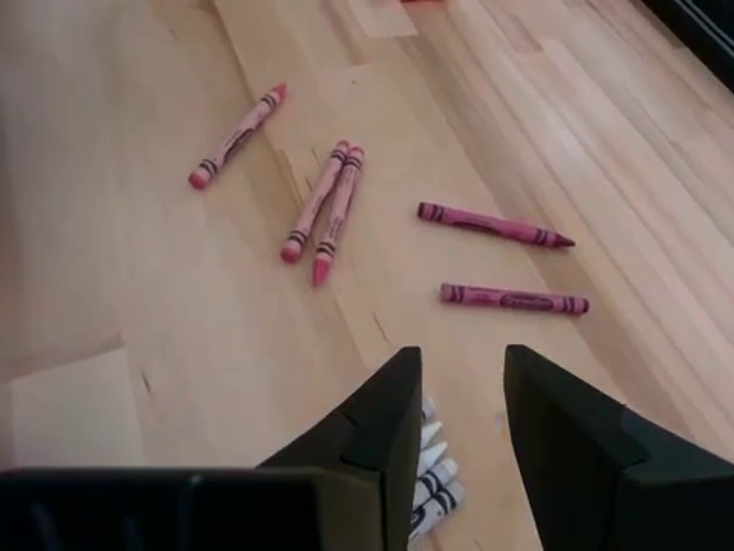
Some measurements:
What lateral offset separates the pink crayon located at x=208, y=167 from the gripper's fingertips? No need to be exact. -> Approximately 124 mm to the left.
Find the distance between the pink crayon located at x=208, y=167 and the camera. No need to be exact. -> Roughly 259 mm.
